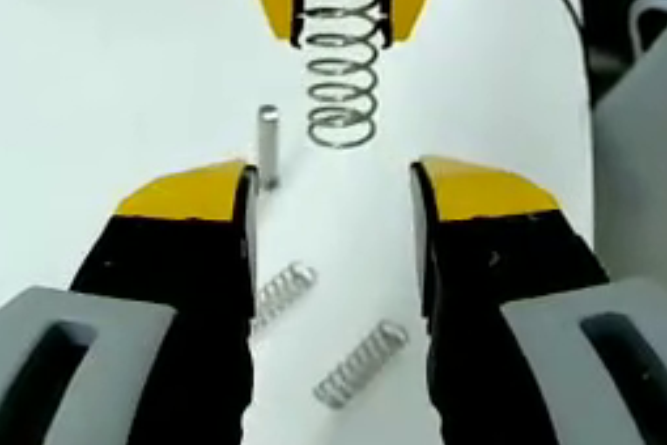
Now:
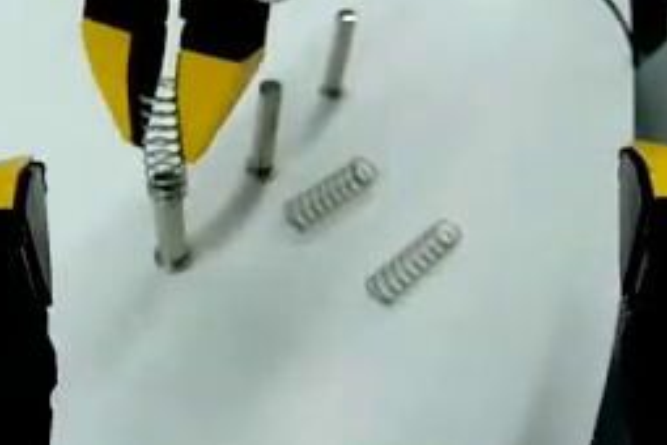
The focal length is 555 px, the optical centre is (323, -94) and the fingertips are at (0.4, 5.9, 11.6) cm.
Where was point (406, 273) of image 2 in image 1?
[354, 375]
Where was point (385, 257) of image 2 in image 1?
[332, 361]
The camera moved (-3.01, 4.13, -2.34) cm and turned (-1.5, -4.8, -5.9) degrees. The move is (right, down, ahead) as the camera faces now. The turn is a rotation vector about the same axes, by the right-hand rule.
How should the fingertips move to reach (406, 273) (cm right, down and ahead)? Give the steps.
Match in image 1: (354, 375)
Lens distortion: too large to triangulate
Estimated depth ≈ 21.3 cm
Right of the camera ≈ 3.8 cm
Down from the camera ≈ 16.9 cm
Offset = (right, down, depth) − fingertips = (3.8, 16.9, 21.3) − (0.4, 5.9, 11.6) = (3.4, 11.0, 9.7) cm
Between the fingers? no
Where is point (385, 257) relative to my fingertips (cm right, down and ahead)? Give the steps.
Match in image 1: (332, 361)
Lens distortion: too large to triangulate
Estimated depth ≈ 22.4 cm
Right of the camera ≈ 3.0 cm
Down from the camera ≈ 16.7 cm
Offset = (right, down, depth) − fingertips = (3.0, 16.7, 22.4) − (0.4, 5.9, 11.6) = (2.6, 10.8, 10.8) cm
Between the fingers? no
